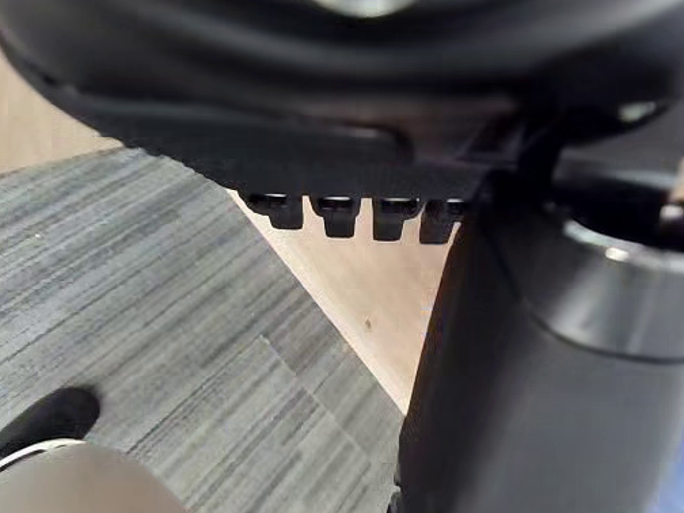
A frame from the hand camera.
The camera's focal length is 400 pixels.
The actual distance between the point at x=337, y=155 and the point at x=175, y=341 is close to 23.6in.
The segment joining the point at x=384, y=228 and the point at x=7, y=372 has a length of 22.9in.
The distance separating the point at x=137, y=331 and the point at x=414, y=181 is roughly 23.4in.
